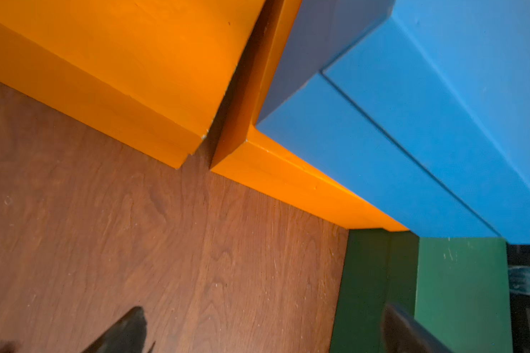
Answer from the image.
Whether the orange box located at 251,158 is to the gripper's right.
no
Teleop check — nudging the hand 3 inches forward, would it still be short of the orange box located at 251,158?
yes
